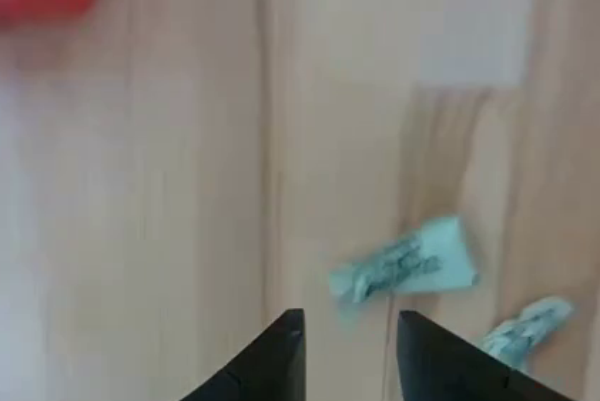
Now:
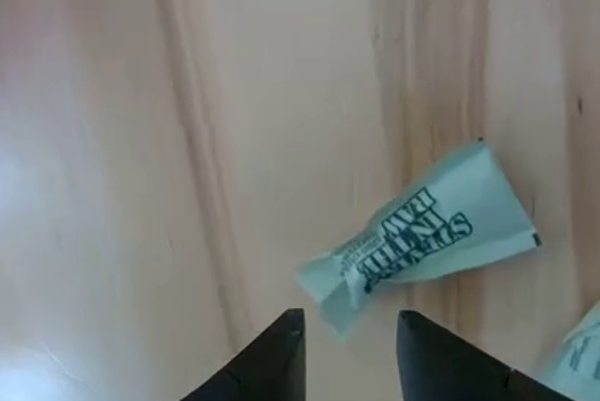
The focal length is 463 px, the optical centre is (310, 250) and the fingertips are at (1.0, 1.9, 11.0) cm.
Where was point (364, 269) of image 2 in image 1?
[368, 279]
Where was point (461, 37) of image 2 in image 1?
[455, 148]
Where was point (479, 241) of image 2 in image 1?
[442, 275]
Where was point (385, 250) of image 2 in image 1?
[385, 270]
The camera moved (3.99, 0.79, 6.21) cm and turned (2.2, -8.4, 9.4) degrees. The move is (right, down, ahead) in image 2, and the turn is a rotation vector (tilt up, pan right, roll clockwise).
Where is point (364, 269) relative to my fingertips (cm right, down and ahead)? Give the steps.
Match in image 1: (368, 279)
Lens distortion: small
With the camera's turn undone = (368, 279) rotated by (-2.2, 8.4, -9.4) degrees = (444, 282)
Disparity in x = 444 − 364 = 80 px
Pixels from centre = 444 − 310 = 134 px
Depth = (focal length × move right − pixels from centre × move ahead) ÷ disparity = (463 × 3.99 − 134 × 6.21) ÷ 80 = (1847.37 − 832.14) ÷ 80 = 1015.23 ÷ 80 = 12.7 cm
Right of the camera = (x − centre x) × depth ÷ focal length = (364 − 310) × 12.7 ÷ 463 = 1.5 cm
Down from the camera = (y − centre y) × depth ÷ focal length = (269 − 250) × 12.7 ÷ 463 = 0.5 cm
From the fingertips = (right, down, depth) − fingertips = (1.5, 0.5, 12.7) − (1.0, 1.9, 11.0) = (0.5, -1.4, 1.7) cm
Is that point where the fingertips would close? no
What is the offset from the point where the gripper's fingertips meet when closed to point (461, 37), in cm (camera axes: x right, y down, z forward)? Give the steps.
Match in image 1: (455, 148)
Lens distortion: small
With the camera's turn undone = (455, 148) rotated by (-2.2, 8.4, -9.4) degrees = (513, 132)
Disparity in y = 132 − 37 = 95 px
Pixels from centre = 132 − 250 = -118 px
Depth = (focal length × move down − pixels from centre × move ahead) ÷ disparity = (463 × 0.79 − (-118) × 6.21) ÷ 95 = (365.77 − (-732.78)) ÷ 95 = 1098.55 ÷ 95 = 11.6 cm
Right of the camera = (x − centre x) × depth ÷ focal length = (461 − 310) × 11.6 ÷ 463 = 3.8 cm
Down from the camera = (y − centre y) × depth ÷ focal length = (37 − 250) × 11.6 ÷ 463 = -5.3 cm
From the fingertips = (right, down, depth) − fingertips = (3.8, -5.3, 11.6) − (1.0, 1.9, 11.0) = (2.8, -7.2, 0.6) cm
Is that point where the fingertips would close? no
